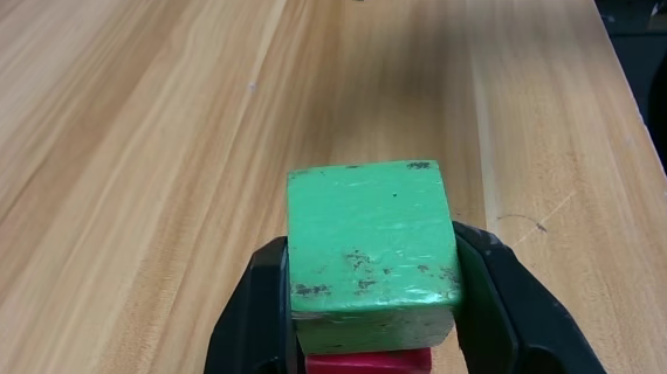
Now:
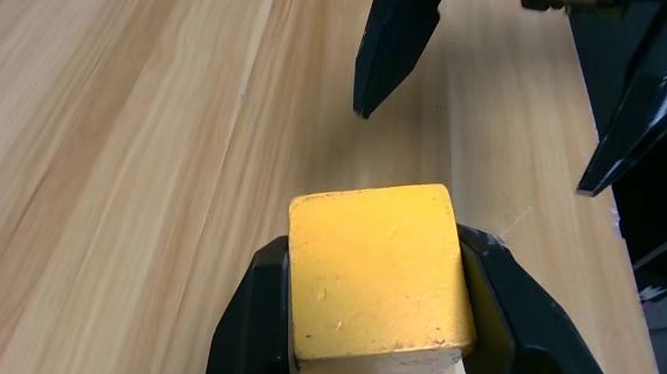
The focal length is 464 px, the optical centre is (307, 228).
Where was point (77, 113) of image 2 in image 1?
[80, 106]
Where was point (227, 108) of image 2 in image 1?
[236, 98]
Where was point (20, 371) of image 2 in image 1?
out of view
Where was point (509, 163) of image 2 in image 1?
[545, 147]
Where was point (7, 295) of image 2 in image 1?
out of view
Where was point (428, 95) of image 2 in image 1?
[451, 82]
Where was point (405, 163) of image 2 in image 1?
[428, 149]
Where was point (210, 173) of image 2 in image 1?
[215, 161]
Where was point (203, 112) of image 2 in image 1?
[210, 103]
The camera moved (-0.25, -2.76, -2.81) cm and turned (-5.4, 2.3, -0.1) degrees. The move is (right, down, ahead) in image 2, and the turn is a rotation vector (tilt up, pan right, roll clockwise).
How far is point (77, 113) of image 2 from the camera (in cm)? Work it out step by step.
In image 1: (80, 106)
Lens distortion: small
Corrected for the turn = (80, 106) rotated by (5.4, -2.3, 0.1) degrees = (49, 54)
Disparity in y = 54 - 113 = -59 px
Pixels from centre = 54 - 228 = -174 px
Depth = (focal length · move down - pixels from centre · move ahead) / disparity = (464 · (-2.76) - (-174) · (-2.81)) / (-59) = (-1280.64 - 488.94) / (-59) = -1769.58 / (-59) = 30.0 cm
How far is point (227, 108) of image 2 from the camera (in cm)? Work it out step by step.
In image 1: (236, 98)
Lens distortion: small
Corrected for the turn = (236, 98) rotated by (5.4, -2.3, 0.1) degrees = (214, 48)
Disparity in y = 48 - 108 = -60 px
Pixels from centre = 48 - 228 = -180 px
Depth = (focal length · move down - pixels from centre · move ahead) / disparity = (464 · (-2.76) - (-180) · (-2.81)) / (-60) = (-1280.64 - 505.8) / (-60) = -1786.44 / (-60) = 29.8 cm
